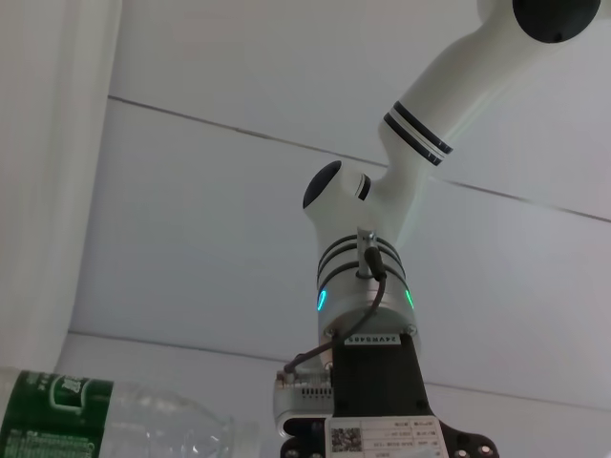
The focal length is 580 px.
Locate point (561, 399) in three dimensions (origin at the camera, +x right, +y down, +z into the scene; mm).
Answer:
(455, 309, 1065)

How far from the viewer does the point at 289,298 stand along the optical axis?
2.943ft

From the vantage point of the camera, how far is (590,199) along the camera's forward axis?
88.6cm

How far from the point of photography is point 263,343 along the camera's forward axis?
92.9 cm

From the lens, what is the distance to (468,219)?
34.41 inches

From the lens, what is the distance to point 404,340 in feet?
1.168

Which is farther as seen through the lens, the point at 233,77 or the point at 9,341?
the point at 233,77

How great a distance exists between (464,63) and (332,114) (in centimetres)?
36.3

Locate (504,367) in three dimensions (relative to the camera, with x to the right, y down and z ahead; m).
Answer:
(0.335, 0.240, 1.014)

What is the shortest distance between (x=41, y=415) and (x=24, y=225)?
15.4 centimetres

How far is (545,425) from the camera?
996mm

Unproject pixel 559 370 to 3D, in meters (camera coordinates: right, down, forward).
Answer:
(0.438, 0.249, 1.033)

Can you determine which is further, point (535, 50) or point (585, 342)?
point (585, 342)

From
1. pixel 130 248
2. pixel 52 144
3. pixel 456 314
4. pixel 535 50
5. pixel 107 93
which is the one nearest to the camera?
pixel 535 50

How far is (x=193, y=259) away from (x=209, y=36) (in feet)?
1.028

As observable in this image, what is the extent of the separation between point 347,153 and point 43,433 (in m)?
0.566

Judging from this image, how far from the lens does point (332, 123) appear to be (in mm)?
782

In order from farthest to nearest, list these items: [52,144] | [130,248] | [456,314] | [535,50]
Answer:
[456,314] → [130,248] → [52,144] → [535,50]

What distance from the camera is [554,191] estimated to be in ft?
2.856

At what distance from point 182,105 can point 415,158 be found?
391 mm

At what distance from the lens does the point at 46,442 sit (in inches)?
12.55

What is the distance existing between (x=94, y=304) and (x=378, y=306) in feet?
2.038

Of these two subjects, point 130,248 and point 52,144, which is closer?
point 52,144
